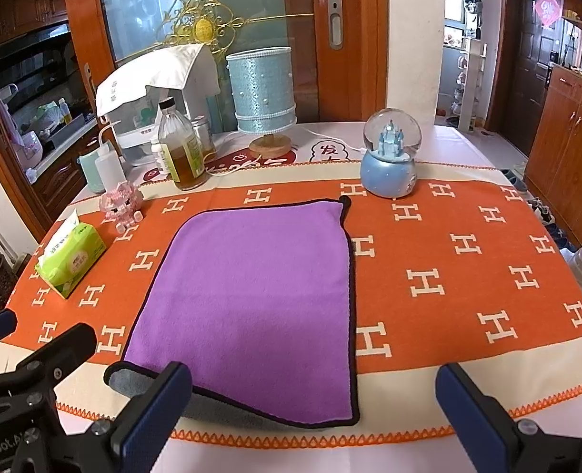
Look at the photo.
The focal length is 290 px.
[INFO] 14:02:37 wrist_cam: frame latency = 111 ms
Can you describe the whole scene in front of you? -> A purple cloth with a dark edge lies on a table covered in an orange and cream patterned tablecloth. Around it are a bottle, a snow globe, a green tissue pack, a pink figurine and a light blue cylindrical lamp. Behind the table are wooden frames and glass, and black gripper parts are visible in the foreground.
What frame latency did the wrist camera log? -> The logged frame latency was 111 ms.
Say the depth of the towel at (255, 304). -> 35.5 cm
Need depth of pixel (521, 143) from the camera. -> 222.3 cm
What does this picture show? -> It shows a table with an orange patterned cover, a purple cloth spread out on it, and various household items near the back and left edges, with parts of a black gripper at the bottom.
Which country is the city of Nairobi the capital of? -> Nairobi is the capital of Kenya.
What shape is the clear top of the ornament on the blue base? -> It is round, like a ball.
